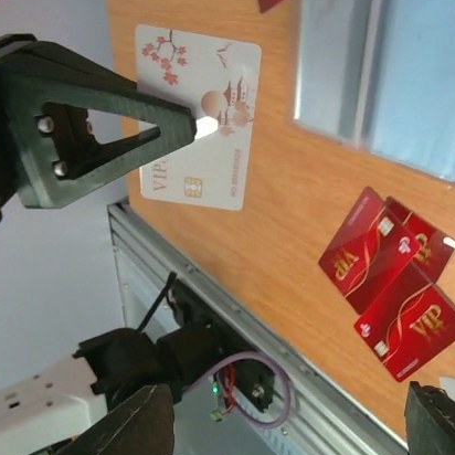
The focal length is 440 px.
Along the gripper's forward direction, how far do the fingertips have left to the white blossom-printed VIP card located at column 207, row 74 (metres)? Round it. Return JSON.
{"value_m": 0.14}
